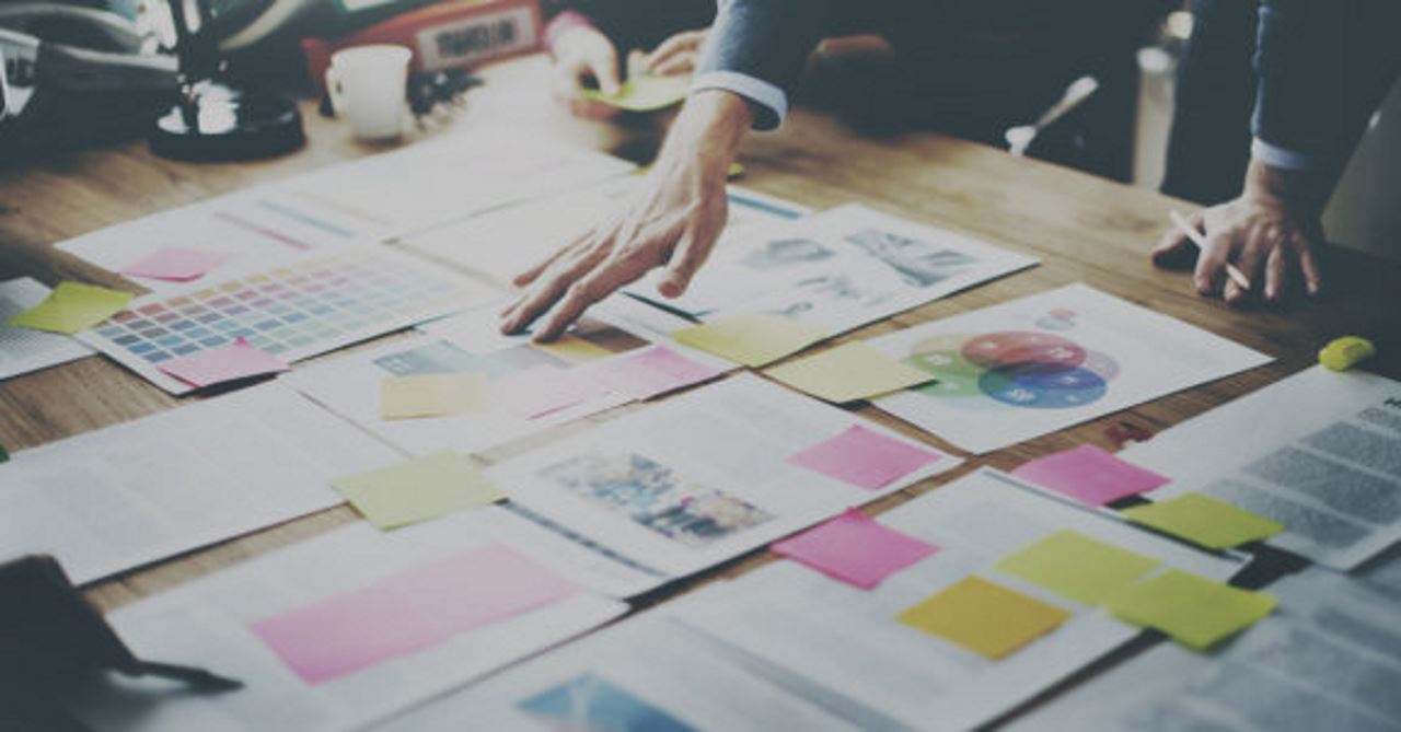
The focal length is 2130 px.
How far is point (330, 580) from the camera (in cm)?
121.4
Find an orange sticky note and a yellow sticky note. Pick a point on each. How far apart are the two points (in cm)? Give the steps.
Orange sticky note: pixel (984, 617), depth ≈ 117.5 cm
Yellow sticky note: pixel (1191, 607), depth ≈ 117.8 cm
Offset in the image plane ≈ 11.5 cm
Depth offset = 117.8 - 117.5 = 0.3 cm
Distance = sqrt(offset in the image plane^2 + depth offset^2) = sqrt(11.5^2 + 0.3^2) = 11.5 cm
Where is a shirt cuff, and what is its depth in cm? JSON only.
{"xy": [751, 93], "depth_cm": 178.7}
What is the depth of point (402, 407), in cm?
141.6
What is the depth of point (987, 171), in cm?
189.9
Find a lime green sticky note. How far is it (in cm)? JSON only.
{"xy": [418, 490], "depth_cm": 130.3}
